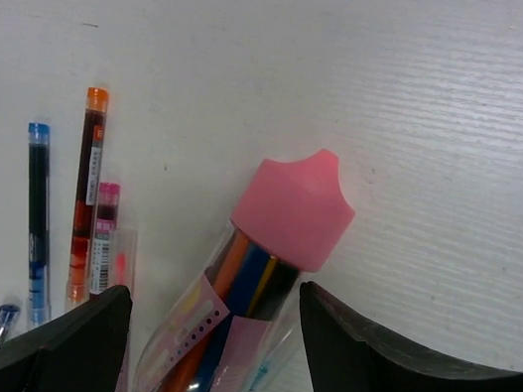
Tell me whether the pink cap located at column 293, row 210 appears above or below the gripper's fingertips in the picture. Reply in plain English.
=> In the picture, the pink cap located at column 293, row 210 is above the gripper's fingertips.
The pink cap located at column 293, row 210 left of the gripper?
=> no
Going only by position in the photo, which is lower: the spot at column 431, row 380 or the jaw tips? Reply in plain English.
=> In the photo, the spot at column 431, row 380 appears lower than the jaw tips.
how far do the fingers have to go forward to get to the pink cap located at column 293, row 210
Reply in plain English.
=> Around 1.6 cm forward.
